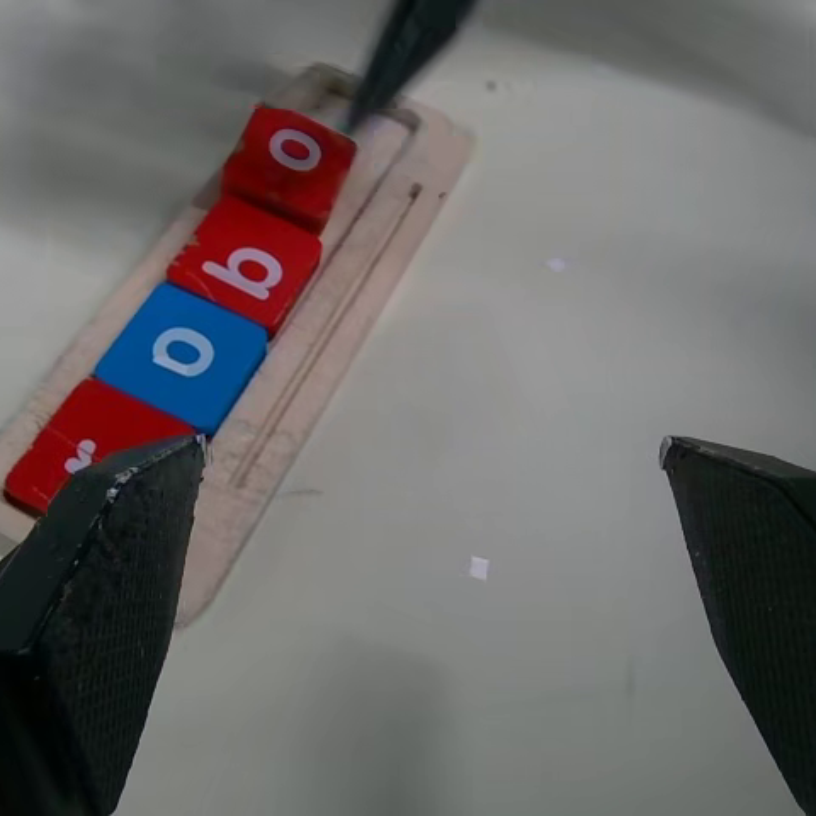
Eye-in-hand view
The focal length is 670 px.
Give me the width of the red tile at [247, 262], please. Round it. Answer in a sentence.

The red tile at [247, 262] is roughly 3 cm across.

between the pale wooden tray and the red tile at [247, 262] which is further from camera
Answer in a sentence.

Seen from the camera, of the pale wooden tray and the red tile at [247, 262] the further one is the pale wooden tray.

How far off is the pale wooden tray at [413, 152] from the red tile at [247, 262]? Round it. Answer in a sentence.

The actual distance between the red tile at [247, 262] and the pale wooden tray at [413, 152] is close to 7 cm.

